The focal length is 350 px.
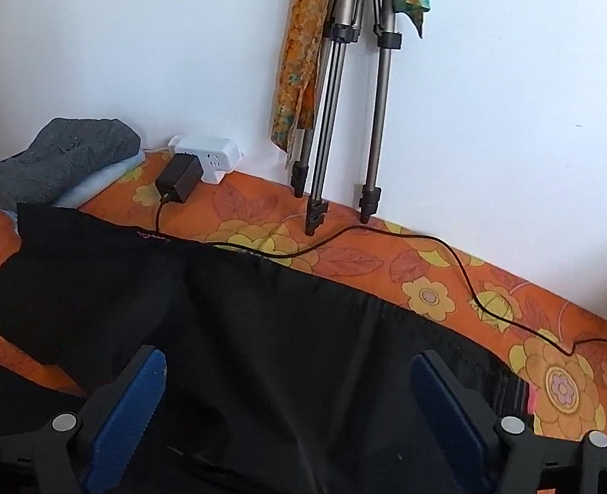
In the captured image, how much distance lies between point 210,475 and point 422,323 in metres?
0.24

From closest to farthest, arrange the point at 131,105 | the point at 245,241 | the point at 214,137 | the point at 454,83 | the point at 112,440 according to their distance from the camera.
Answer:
the point at 112,440
the point at 454,83
the point at 245,241
the point at 214,137
the point at 131,105

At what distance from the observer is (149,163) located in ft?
1.76

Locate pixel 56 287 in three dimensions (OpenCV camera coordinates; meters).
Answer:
(-0.270, 0.042, 0.309)

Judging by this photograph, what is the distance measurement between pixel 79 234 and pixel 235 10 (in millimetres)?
345

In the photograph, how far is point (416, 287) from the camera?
380 mm

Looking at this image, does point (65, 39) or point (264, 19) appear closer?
point (264, 19)

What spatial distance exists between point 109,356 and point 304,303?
18.5cm

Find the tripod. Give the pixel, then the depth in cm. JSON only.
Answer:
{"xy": [339, 73], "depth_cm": 31.5}

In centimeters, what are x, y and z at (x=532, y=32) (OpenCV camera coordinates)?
(24.4, -22.7, 25.2)

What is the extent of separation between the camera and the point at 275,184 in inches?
20.02

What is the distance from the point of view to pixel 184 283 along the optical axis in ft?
1.09

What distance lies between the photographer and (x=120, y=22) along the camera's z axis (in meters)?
0.43

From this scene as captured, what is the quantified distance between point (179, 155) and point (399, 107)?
30.0 cm

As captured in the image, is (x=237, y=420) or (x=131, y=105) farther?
(x=131, y=105)

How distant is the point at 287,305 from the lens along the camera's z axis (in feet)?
1.06

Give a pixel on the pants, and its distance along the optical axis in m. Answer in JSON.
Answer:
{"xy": [283, 354], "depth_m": 0.283}

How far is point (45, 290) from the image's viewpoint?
0.30 m

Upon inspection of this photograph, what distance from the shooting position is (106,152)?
0.44 meters
